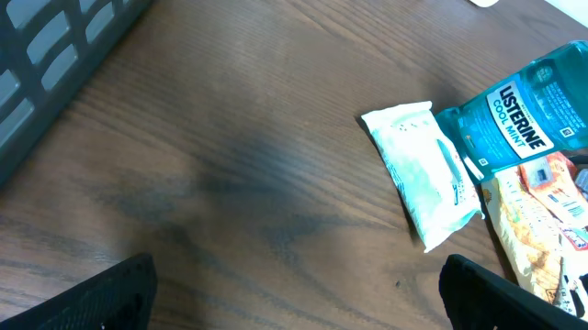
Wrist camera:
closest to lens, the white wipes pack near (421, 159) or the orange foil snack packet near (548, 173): the white wipes pack
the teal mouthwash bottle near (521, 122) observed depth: 8.8 in
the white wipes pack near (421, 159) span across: 2.3 in
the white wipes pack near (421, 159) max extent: 4.5 in
